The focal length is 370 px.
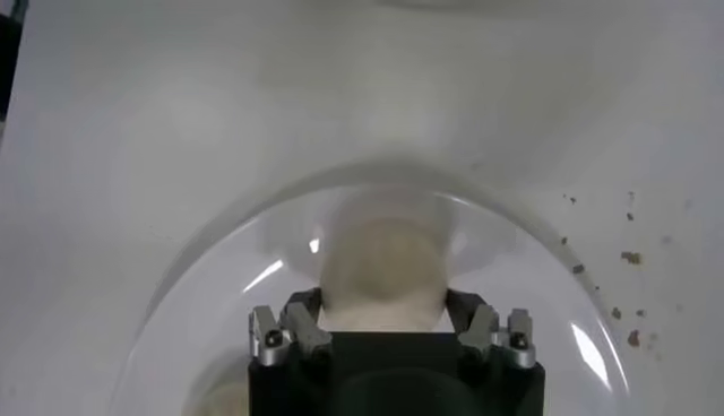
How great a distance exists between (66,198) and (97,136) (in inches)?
1.86

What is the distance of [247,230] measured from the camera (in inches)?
9.11

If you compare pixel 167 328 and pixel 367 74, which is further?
pixel 367 74

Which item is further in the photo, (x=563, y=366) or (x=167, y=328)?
(x=563, y=366)

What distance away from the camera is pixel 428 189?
9.59 inches

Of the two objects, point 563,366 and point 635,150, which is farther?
point 635,150

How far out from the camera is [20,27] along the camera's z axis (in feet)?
0.87

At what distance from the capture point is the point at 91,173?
254 mm

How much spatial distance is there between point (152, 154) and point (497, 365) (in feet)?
0.83

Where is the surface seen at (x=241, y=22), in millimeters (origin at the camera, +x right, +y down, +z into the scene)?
(-93, -140, 275)

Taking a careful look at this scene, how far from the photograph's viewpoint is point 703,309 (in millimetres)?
265

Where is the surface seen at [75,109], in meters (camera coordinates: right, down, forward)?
(-0.206, -0.071, 0.259)

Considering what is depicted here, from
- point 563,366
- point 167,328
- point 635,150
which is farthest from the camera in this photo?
point 635,150

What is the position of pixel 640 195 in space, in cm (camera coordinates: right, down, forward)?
(20.5, -1.1, 27.3)

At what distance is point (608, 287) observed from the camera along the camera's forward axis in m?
0.26

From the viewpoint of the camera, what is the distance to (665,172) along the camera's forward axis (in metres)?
0.28

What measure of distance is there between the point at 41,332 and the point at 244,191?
157 millimetres

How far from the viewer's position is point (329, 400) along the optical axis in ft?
0.40

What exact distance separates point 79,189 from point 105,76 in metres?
0.08

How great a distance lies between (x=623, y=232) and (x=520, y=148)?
97mm

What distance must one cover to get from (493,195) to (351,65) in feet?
0.47

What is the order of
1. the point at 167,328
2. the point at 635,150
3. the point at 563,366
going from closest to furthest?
the point at 167,328 → the point at 563,366 → the point at 635,150

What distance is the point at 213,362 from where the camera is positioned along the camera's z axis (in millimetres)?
232
